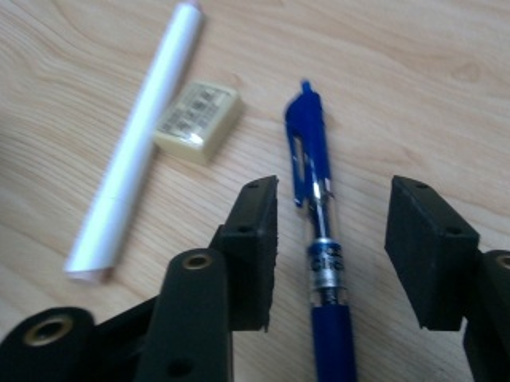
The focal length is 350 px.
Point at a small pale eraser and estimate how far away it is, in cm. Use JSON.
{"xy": [198, 121], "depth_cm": 13.3}
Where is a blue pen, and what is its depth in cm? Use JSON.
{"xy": [319, 231], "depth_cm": 11.4}
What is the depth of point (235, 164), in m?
0.14
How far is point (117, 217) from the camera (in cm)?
11.7
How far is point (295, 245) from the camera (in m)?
0.12
